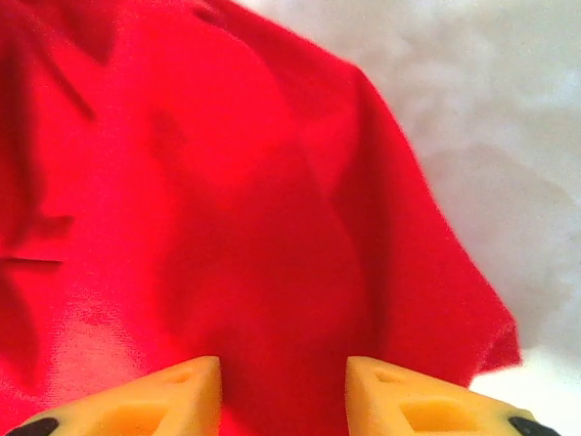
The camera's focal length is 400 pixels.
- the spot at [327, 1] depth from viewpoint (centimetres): 12
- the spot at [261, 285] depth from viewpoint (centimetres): 11
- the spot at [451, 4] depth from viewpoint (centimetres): 11
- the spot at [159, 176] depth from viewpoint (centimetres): 12
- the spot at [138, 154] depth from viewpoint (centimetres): 12
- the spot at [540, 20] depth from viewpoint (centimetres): 10
